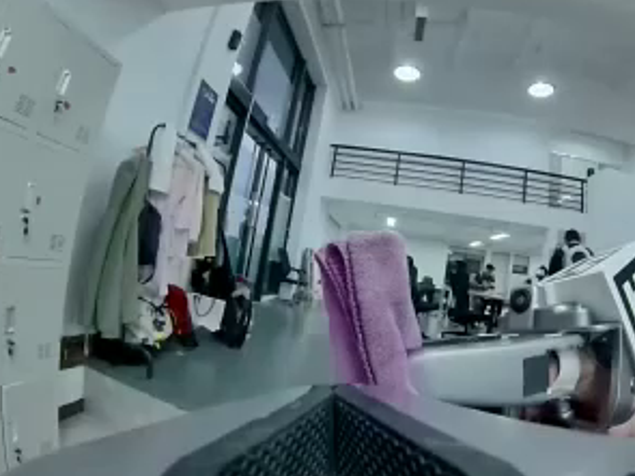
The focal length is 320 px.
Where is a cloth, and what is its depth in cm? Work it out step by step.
Location: (369, 309)
Endpoints: (329, 322), (412, 307)
Size in pixels = √((412 - 329)² + (322 - 307)²) = 84 px
Actual size ≈ 4.2 cm
Depth = focal length × actual size / size in pixels = 320 × 4.2 / 84 = 16.0 cm
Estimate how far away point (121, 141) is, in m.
1.867
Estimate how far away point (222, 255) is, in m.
2.881
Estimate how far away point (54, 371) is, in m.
1.086
